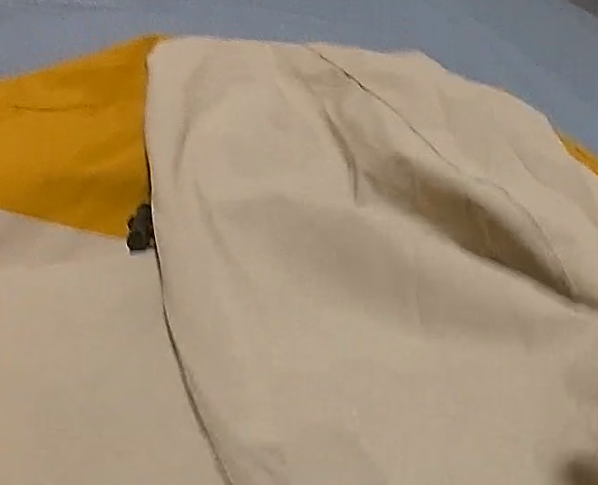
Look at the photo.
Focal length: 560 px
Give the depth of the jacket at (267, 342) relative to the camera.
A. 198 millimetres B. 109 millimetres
A
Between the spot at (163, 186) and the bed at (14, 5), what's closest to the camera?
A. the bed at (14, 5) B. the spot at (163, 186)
B
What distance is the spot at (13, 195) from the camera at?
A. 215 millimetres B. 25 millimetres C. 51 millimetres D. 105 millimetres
A
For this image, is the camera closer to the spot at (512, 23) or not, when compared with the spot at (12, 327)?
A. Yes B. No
B
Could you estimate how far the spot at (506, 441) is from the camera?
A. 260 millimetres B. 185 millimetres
B
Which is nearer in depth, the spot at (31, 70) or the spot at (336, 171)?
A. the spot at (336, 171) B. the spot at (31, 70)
A
